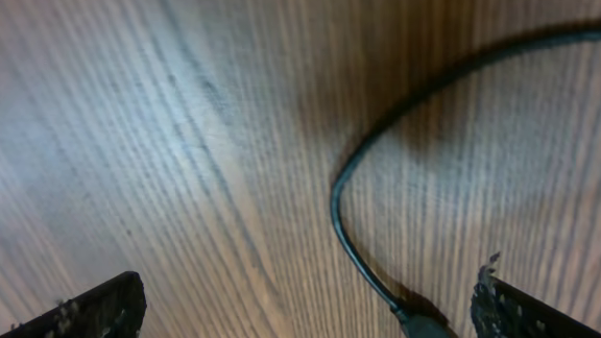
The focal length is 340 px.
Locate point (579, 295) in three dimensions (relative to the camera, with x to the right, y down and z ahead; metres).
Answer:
(0.121, 0.055, 0.141)

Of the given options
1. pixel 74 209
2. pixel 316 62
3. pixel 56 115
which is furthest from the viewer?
pixel 74 209

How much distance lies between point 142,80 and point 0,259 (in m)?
0.171

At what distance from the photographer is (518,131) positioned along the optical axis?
11.4 centimetres

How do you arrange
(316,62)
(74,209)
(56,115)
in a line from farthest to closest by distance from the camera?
(74,209), (56,115), (316,62)

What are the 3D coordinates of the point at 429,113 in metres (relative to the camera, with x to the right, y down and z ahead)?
(0.045, -0.019, 0.117)

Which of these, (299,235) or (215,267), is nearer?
(299,235)

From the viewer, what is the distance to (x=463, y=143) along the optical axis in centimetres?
12.0

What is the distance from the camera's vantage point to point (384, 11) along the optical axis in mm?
105

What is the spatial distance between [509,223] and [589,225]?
1.11 inches

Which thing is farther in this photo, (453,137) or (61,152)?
(61,152)

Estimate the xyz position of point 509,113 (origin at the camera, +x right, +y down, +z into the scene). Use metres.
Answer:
(0.071, -0.019, 0.112)

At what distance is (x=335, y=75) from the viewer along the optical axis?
11.7 cm

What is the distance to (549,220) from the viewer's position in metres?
0.127

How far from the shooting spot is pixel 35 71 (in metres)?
0.141

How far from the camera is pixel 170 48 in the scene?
0.408 feet

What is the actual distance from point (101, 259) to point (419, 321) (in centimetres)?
17.4

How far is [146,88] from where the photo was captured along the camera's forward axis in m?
0.134

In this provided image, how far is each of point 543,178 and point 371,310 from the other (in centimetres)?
9.9

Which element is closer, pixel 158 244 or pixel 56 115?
pixel 56 115

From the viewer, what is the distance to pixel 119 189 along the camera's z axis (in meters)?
0.163

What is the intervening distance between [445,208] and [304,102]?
70 millimetres

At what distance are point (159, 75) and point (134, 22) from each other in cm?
2.0
